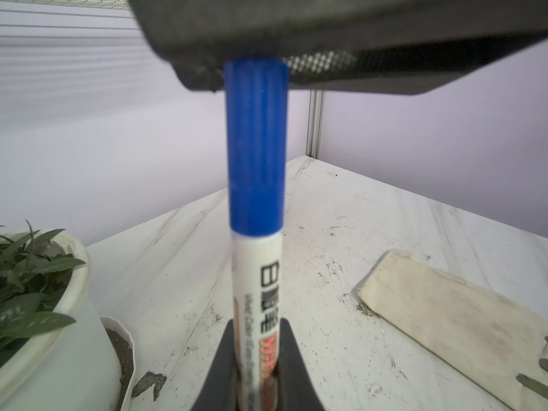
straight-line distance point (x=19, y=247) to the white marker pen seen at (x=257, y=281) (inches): 8.0
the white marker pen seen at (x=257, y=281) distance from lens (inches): 2.1
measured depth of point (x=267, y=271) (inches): 2.1
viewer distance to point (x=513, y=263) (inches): 14.6
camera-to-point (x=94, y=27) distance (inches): 12.4
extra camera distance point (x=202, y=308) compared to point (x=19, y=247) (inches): 5.6
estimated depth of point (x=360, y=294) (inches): 12.0
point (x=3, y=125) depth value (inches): 11.1
